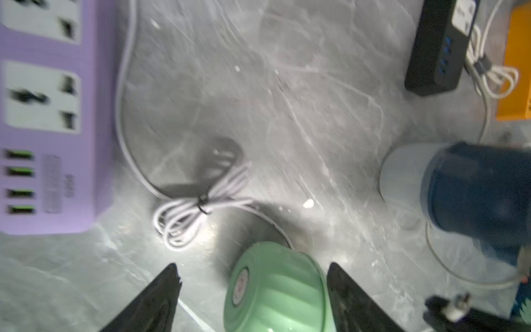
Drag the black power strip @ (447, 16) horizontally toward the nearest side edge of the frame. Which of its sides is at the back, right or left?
left
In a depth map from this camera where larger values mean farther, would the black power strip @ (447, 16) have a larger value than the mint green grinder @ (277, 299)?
yes
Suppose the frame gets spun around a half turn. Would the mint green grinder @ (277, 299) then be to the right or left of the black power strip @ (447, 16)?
right
